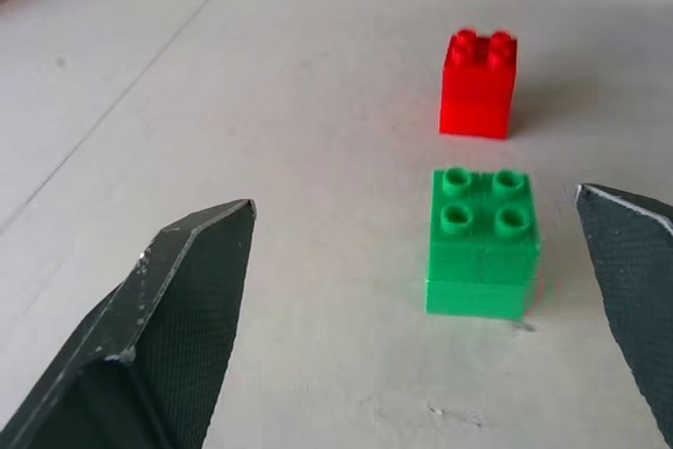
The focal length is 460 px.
Input: What is the length of the green cube at (484, 244) at its widest or tallest, whichever is longer?
Output: about 4.8 cm
Input: Would the green cube at (484, 244) go between two walls 4.5 cm apart?
Output: yes
